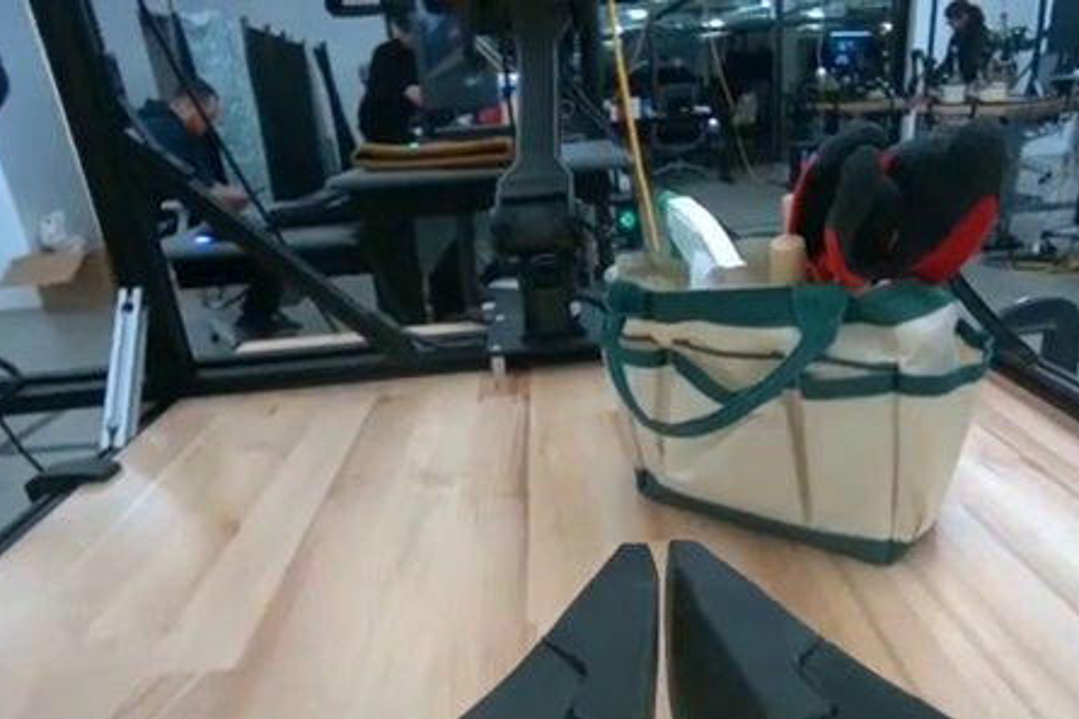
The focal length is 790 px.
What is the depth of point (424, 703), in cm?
33.9
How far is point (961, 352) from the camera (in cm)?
37.1
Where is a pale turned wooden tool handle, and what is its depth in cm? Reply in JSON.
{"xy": [789, 250], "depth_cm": 36.5}
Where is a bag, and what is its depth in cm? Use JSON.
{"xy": [794, 388], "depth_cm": 37.8}
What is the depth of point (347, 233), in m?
1.195
